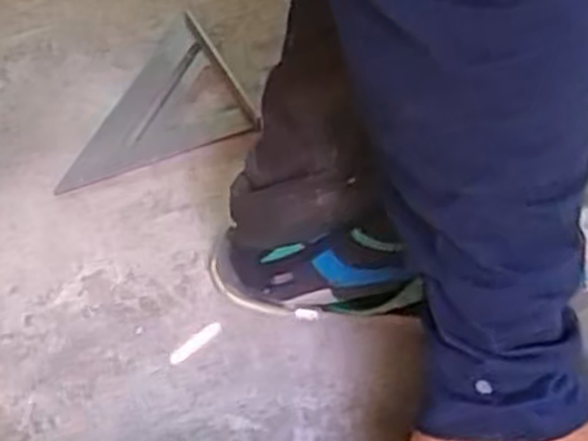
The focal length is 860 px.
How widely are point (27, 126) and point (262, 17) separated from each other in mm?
257

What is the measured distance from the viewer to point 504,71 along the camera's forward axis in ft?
1.225

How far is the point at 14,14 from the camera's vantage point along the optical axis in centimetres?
83.2

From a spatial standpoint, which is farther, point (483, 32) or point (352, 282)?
point (352, 282)

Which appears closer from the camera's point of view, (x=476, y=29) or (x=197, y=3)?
(x=476, y=29)

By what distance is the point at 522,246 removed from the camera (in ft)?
1.378

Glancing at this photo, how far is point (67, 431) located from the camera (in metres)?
0.544

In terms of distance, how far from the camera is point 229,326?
60.5 cm

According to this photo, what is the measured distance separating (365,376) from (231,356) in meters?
0.087

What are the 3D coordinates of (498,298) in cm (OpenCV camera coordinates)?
(9.2, 3.4, 42.5)

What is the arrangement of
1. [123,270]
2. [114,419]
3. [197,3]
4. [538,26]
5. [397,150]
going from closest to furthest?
[538,26] → [397,150] → [114,419] → [123,270] → [197,3]

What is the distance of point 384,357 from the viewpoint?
587 mm

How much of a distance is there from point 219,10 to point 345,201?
37.8cm

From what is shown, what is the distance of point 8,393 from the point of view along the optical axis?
1.832ft

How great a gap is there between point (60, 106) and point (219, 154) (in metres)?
0.159

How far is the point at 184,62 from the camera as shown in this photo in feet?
2.570

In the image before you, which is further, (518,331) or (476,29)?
(518,331)

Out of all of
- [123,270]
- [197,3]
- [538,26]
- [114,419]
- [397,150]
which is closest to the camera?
[538,26]

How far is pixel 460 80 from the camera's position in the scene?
0.381 metres

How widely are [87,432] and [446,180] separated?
282mm

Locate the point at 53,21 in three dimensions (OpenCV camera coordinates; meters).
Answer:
(-0.239, -0.198, 0.828)

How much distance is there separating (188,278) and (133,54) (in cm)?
27.0

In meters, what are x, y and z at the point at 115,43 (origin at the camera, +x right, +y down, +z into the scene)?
(-0.171, -0.170, 0.806)
